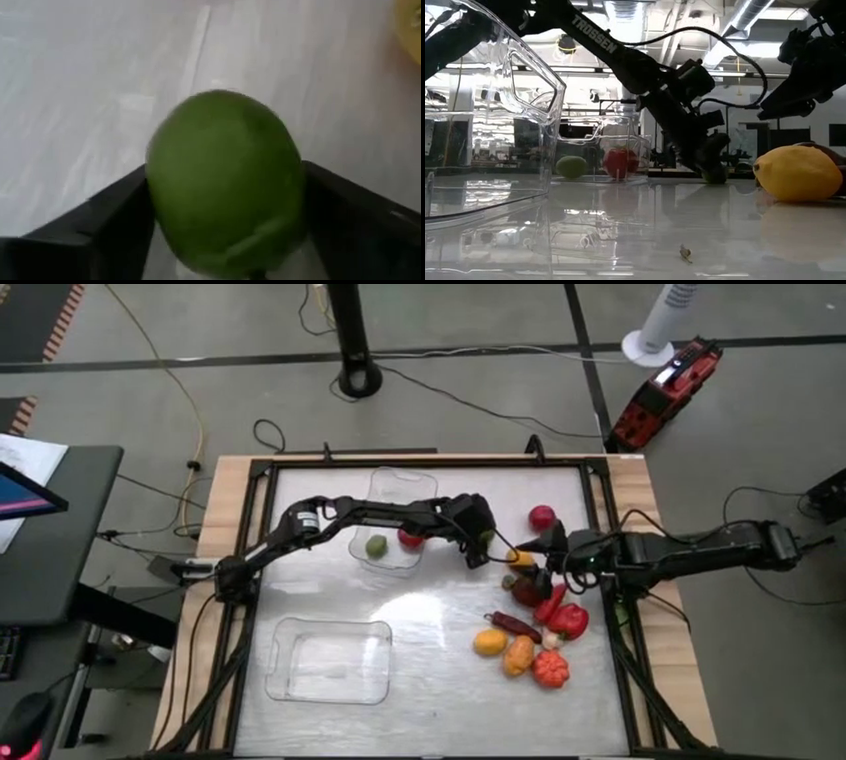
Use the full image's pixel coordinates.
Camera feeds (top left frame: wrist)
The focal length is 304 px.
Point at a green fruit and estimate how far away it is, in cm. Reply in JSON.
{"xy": [224, 183], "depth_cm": 8.0}
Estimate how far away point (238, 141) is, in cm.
8.1
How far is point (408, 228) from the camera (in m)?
0.060
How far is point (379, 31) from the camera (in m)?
0.124
